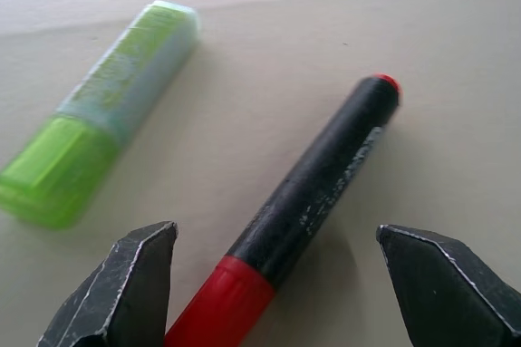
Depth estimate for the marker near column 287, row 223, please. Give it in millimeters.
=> roughly 106 mm
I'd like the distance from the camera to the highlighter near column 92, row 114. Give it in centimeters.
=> roughly 12.1 cm
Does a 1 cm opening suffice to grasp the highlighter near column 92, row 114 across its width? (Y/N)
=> N
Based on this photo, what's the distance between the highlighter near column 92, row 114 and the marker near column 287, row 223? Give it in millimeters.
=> roughly 75 mm
